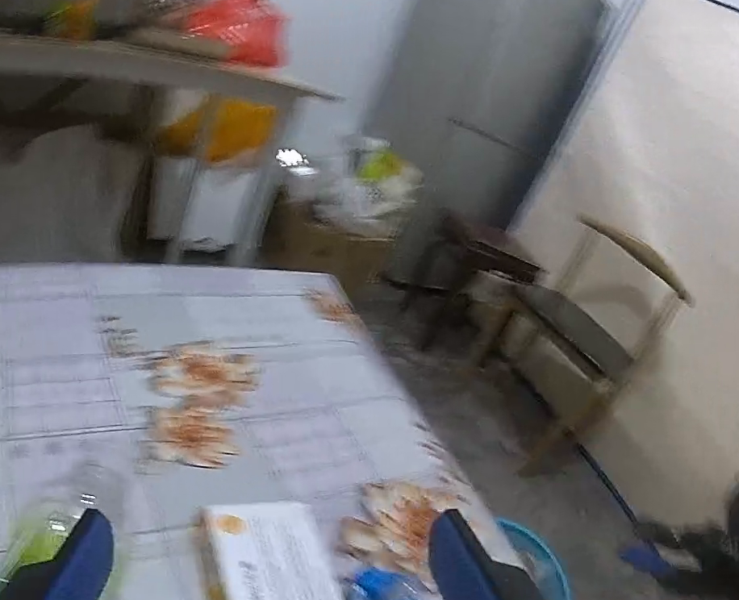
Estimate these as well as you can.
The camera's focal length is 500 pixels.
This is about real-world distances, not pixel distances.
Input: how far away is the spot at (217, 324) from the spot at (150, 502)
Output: about 24.9 cm
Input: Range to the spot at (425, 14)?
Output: about 195.4 cm
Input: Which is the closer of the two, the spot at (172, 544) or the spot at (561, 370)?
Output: the spot at (172, 544)
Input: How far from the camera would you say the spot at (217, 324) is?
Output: about 51.9 cm
